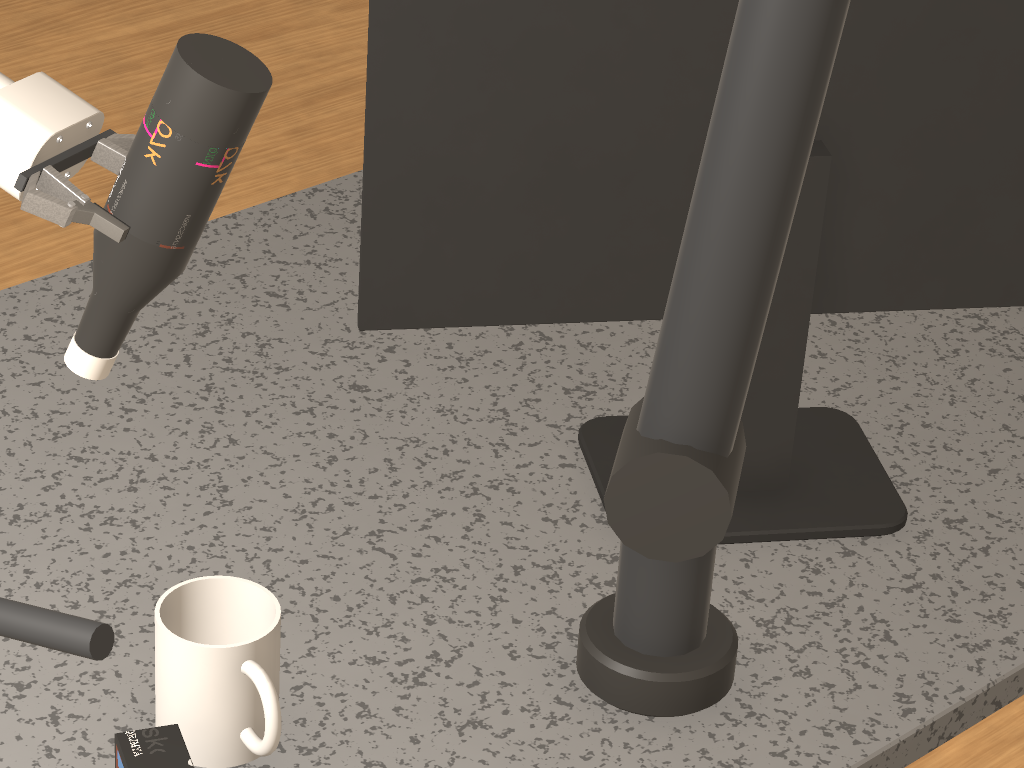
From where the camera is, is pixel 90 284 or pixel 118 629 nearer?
pixel 118 629

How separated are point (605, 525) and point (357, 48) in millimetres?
2536

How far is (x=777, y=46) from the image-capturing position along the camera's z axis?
151.2 cm

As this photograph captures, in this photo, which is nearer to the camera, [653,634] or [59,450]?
[653,634]

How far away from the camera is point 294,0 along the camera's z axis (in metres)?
4.52

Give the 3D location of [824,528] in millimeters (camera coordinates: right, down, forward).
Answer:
(224, 104, 1923)

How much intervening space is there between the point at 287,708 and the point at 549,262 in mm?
368

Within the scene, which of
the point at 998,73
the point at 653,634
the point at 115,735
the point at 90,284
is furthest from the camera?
the point at 90,284

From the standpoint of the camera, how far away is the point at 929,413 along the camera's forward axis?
6.867 feet

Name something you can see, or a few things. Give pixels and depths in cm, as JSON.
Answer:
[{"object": "monitor", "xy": [598, 177], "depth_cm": 183.5}, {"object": "bottle", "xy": [168, 188], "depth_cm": 157.6}]

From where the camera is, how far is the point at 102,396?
6.688 feet

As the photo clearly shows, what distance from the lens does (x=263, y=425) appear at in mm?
2016

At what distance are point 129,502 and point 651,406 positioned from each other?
17.65 inches

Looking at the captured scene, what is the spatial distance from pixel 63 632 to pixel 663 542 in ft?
1.24

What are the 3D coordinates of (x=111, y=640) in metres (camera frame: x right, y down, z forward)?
(-0.231, 0.148, 1.546)

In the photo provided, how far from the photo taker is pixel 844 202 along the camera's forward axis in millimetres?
1881

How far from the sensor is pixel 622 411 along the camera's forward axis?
206.7 cm

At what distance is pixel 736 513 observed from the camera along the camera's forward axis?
193.2 cm
